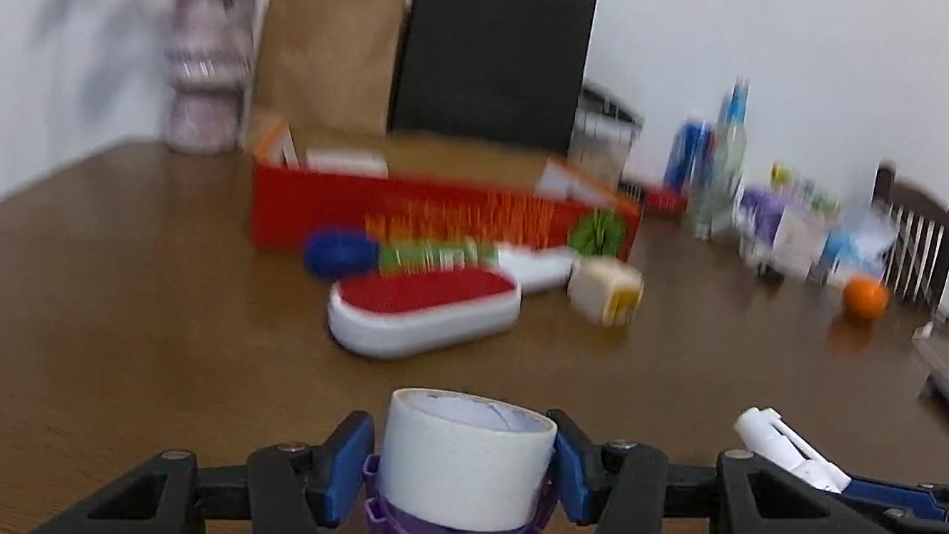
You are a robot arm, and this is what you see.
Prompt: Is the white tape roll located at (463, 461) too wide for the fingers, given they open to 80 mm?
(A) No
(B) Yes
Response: A

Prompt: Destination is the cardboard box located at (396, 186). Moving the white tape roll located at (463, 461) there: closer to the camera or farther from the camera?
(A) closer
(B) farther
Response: B

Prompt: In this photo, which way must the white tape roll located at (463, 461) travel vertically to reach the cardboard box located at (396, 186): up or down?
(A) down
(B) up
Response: B

